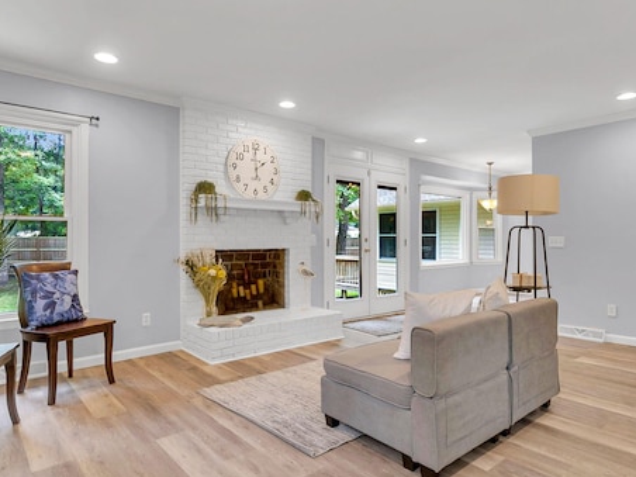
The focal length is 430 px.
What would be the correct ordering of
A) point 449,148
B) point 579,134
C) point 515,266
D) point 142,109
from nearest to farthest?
point 142,109
point 579,134
point 449,148
point 515,266

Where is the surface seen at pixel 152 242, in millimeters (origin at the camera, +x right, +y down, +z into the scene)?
(-1603, 35, 4202)

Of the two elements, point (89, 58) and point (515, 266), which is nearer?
point (89, 58)

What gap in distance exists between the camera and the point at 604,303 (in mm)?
4773

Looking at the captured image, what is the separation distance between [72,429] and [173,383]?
87 cm

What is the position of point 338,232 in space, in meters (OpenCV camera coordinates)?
(0.28, -0.08, 5.90)

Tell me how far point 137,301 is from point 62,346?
0.69 metres

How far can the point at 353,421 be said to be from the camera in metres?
2.48

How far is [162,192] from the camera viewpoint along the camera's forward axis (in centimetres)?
426

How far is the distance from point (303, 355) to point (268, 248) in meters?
1.35

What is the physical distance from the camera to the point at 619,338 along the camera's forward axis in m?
4.65

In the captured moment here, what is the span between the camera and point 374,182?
6229 millimetres

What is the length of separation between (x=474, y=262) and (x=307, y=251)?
427 cm

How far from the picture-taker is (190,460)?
2.30 metres

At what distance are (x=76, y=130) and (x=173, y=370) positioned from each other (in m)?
2.26

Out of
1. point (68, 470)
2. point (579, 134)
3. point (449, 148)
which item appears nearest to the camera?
point (68, 470)

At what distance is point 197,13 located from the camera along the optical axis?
2.63 meters

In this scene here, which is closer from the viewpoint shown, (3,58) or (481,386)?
(481,386)

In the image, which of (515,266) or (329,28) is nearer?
(329,28)

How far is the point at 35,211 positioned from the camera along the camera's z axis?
3.66 meters

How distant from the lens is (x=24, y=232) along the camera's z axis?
3634 mm

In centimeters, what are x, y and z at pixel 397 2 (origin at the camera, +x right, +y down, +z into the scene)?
(47, -140, 247)

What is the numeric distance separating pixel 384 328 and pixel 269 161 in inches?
98.2
